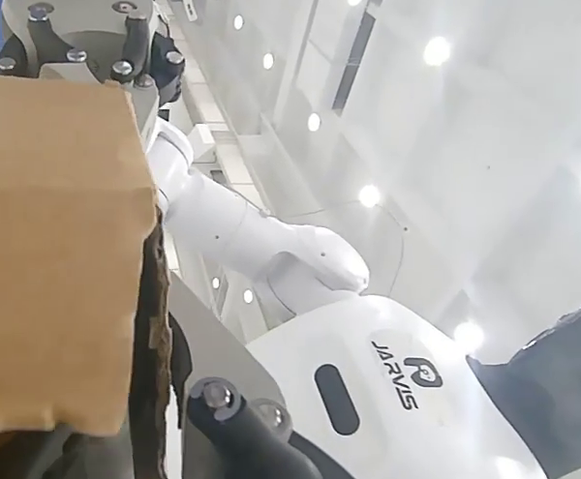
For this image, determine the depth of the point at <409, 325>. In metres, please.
0.504 m
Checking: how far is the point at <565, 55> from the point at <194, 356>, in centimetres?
461.8 cm
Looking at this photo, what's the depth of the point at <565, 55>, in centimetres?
403.4 cm
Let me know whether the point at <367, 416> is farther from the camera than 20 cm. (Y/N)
Y
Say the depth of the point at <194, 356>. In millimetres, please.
96 mm
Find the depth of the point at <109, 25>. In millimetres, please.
198 mm
